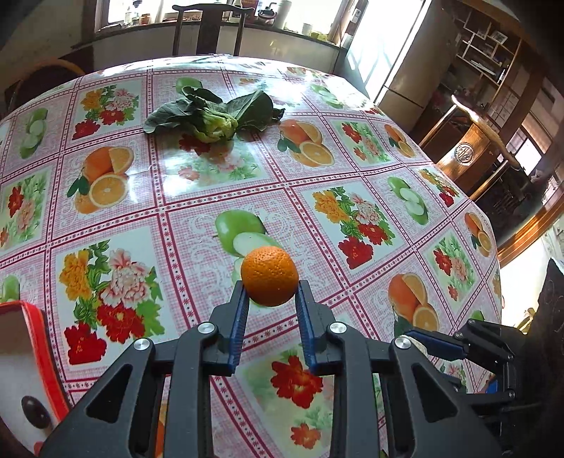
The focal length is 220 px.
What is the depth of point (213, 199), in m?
0.19
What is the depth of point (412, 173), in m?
0.30
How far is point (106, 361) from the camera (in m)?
0.10
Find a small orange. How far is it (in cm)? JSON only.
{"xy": [269, 272], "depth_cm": 10.5}
